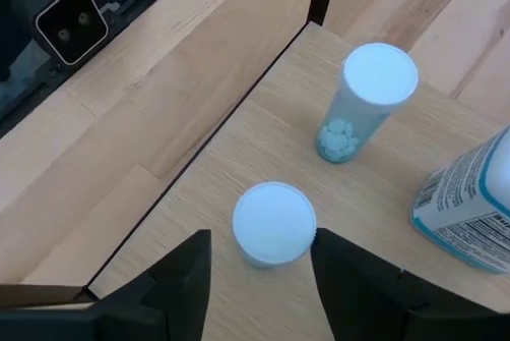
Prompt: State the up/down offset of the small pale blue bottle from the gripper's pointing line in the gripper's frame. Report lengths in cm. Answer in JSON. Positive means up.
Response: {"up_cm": 1.0}

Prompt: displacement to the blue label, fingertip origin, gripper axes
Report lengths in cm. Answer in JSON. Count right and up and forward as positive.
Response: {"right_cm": 7.8, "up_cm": 1.4, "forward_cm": 0.4}

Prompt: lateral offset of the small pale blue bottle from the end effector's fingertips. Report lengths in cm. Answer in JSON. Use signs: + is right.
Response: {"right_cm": 0.3}

